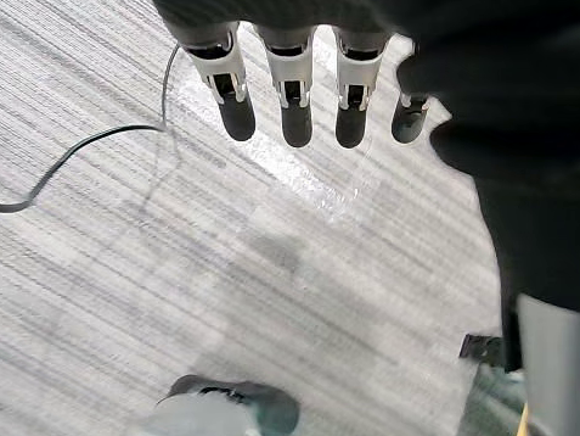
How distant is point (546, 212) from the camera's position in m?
0.048

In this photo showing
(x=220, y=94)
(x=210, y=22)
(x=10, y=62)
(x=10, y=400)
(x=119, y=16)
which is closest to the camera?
(x=210, y=22)

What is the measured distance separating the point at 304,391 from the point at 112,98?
0.565 m

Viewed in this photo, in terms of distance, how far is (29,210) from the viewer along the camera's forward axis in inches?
22.62

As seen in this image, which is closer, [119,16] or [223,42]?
[223,42]

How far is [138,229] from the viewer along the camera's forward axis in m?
0.597

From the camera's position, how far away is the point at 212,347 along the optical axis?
581 mm

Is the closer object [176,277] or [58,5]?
[176,277]

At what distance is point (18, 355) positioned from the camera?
21.02 inches

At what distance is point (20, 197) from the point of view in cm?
57.6

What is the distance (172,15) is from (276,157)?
1.913 ft

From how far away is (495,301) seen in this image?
69.4cm

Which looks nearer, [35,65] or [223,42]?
[223,42]

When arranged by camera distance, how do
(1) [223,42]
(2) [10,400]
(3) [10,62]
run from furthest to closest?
(3) [10,62] > (2) [10,400] > (1) [223,42]

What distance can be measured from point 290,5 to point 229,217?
1.833 feet

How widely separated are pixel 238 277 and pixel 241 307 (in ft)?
0.155

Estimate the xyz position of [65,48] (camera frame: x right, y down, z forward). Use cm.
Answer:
(-36.3, -27.8, 63.5)

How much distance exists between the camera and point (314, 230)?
0.651m

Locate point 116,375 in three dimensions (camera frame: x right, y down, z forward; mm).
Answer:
(-236, 216, 550)

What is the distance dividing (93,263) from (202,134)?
0.259 m

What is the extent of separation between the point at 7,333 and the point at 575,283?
0.652 metres

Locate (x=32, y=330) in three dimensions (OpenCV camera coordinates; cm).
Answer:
(-34.0, 14.9, 54.3)

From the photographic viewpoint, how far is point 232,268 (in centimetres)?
61.1
